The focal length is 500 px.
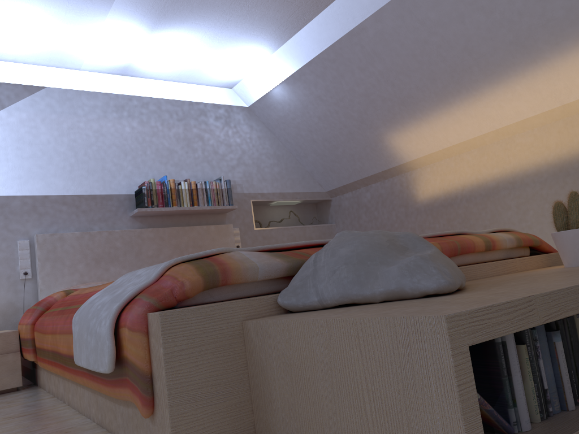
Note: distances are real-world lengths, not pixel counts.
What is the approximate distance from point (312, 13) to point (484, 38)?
1.28m

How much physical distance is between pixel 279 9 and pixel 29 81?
2061mm

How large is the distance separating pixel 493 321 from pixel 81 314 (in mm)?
1281

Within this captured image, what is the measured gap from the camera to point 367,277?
4.19 feet

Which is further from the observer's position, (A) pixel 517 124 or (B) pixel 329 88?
(B) pixel 329 88

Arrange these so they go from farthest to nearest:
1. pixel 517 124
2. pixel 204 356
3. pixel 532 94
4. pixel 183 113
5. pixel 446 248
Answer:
pixel 183 113 > pixel 517 124 > pixel 532 94 > pixel 446 248 > pixel 204 356

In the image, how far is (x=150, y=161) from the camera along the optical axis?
4.42 metres

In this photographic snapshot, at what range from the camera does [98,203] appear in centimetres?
410

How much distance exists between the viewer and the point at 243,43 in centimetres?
414

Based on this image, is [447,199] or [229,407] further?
[447,199]

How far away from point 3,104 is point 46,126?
13.0 inches

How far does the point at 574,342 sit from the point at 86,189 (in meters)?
3.79

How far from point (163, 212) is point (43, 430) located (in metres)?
2.63

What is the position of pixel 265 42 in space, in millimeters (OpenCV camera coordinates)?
(-200, -1454, 4167)

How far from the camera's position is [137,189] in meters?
4.21

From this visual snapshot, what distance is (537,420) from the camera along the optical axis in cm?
96

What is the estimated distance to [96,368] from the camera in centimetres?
136

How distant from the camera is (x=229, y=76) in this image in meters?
4.74

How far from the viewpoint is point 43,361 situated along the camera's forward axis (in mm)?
2421

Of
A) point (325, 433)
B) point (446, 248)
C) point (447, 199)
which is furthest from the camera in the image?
point (447, 199)

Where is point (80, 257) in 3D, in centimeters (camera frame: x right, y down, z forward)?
(-161, 31, 385)

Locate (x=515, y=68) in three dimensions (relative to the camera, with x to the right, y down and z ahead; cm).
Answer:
(151, -99, 334)

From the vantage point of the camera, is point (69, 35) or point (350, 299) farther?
point (69, 35)
